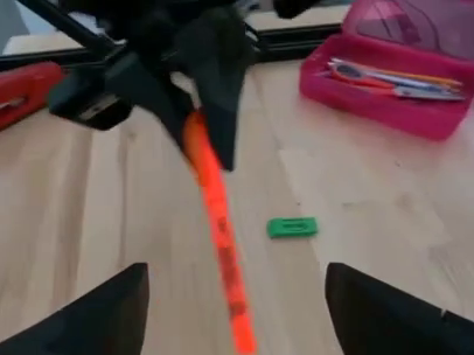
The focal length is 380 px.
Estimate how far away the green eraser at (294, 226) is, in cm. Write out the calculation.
Actual span ≈ 5.0 cm
Edges: (267, 228), (316, 226)
Apparent span = √((316 − 267)² + (228 − 226)²) = 49 px
Depth = focal length × actual span / apparent span = 380 × 5.0 / 49 = 38.8 cm
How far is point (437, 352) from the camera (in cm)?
6.3
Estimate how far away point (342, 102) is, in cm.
50.6
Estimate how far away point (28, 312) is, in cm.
34.3
